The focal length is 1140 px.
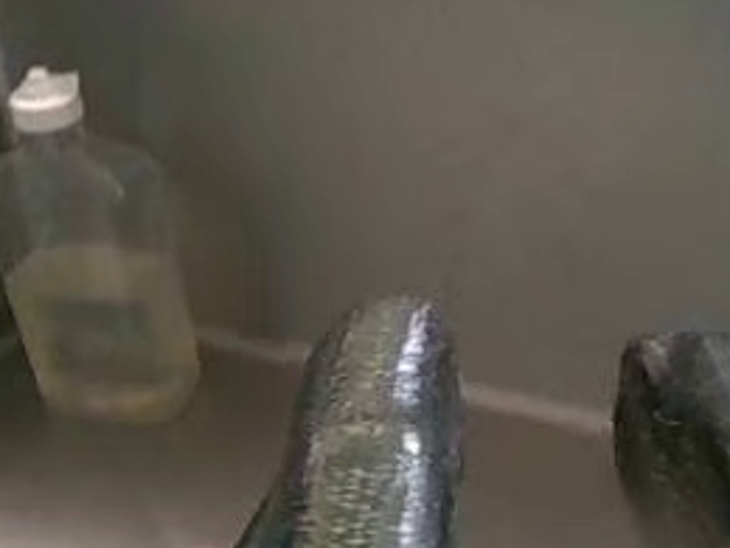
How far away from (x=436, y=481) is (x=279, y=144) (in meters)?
0.464

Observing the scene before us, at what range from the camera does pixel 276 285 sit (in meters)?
0.568

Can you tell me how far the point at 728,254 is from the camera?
0.448 meters

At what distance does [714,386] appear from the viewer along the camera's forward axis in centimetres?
7.8

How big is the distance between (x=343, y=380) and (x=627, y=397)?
2.7 cm

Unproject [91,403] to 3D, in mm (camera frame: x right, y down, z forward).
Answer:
(-132, 64, 550)

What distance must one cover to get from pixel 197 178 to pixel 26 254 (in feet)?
0.299

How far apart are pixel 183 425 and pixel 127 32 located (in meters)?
0.185

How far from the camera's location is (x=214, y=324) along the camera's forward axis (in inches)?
23.60

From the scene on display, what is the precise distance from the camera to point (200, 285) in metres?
0.589

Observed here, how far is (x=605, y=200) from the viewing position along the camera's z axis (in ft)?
1.517

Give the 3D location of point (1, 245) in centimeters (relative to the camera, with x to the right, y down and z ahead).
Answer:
(-16.0, -1.2, 51.0)

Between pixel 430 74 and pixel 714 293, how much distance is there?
0.148 meters

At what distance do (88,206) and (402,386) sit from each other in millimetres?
447

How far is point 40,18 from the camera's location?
1.788 feet

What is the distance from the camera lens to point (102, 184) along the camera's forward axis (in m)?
0.499

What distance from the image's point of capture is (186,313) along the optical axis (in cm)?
54.2

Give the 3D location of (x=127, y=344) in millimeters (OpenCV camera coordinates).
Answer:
(-110, 34, 532)
